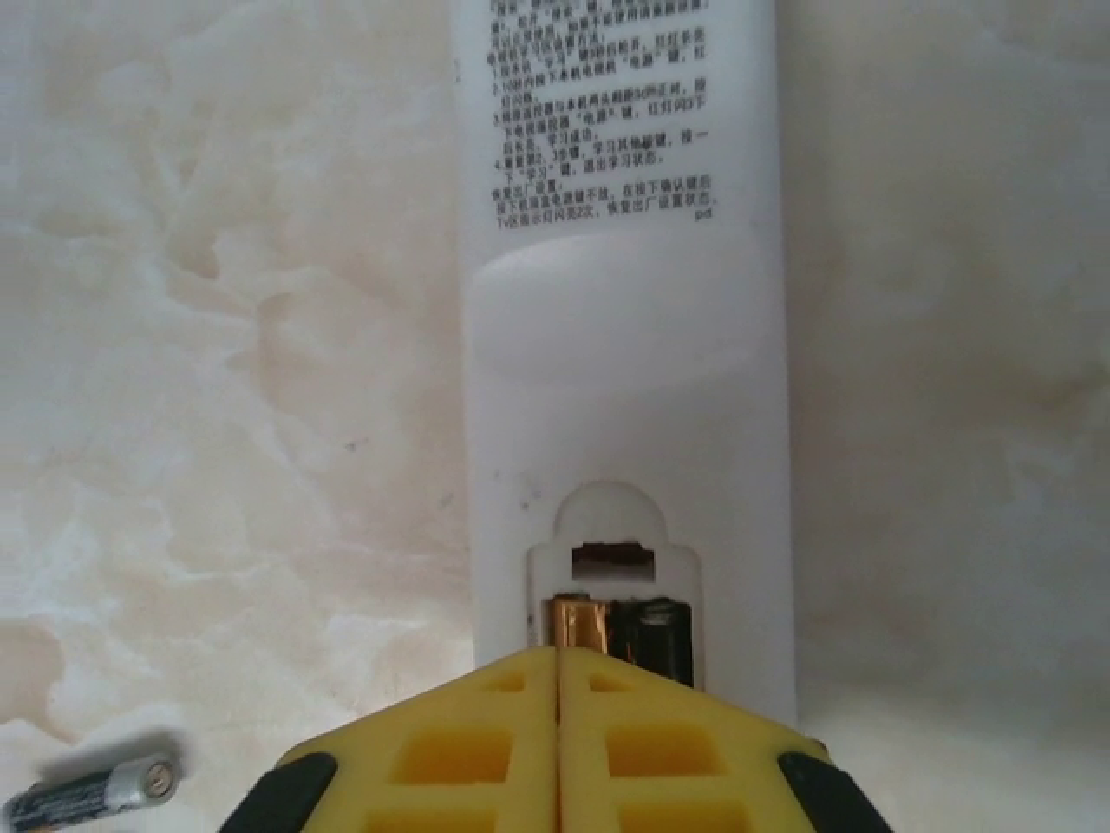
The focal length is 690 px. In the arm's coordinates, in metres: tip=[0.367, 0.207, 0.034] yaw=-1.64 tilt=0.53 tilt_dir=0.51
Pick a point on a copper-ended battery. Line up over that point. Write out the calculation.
Copper-ended battery: pixel (587, 622)
Going straight down, the gripper lands at: (603, 628)
Error right in the image ≈ 0.003 m
Error up in the image ≈ 0.007 m
Image right, in the arm's axes = (cos(yaw), sin(yaw)) = (cos(-1.64), sin(-1.64)) = (-0.069, -0.998)
Image up, in the arm's axes = (-sin(yaw), cos(yaw)) = (0.998, -0.069)
Move = error right × image right + error up × image up = 0.003 × (-0.069, -0.998) + 0.007 × (0.998, -0.069) = (0.007, -0.003) m
Goal = tip + move = (0.367, 0.207) + (0.007, -0.003) = (0.374, 0.204) m
Length of the move = √(0.007² + (-0.003)²) = 0.008 m
Lined up before moving (within 0.02 m)? 0.008 < 0.02, so yes
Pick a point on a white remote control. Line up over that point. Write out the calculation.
White remote control: pixel (614, 349)
Going straight down, the gripper lands at: (603, 628)
Error right in the image ≈ 0.007 m
Error up in the image ≈ 0.046 m
Image right, in the arm's axes = (cos(yaw), sin(yaw)) = (cos(-1.64), sin(-1.64)) = (-0.069, -0.998)
Image up, in the arm's axes = (-sin(yaw), cos(yaw)) = (0.998, -0.069)
Move = error right × image right + error up × image up = 0.007 × (-0.069, -0.998) + 0.046 × (0.998, -0.069) = (0.045, -0.010) m
Goal = tip + move = (0.367, 0.207) + (0.045, -0.010) = (0.412, 0.197) m
Length of the move = √(0.045² + (-0.010)²) = 0.046 m
Lined up before moving (within 0.02 m)? 0.046 ≥ 0.02, so no
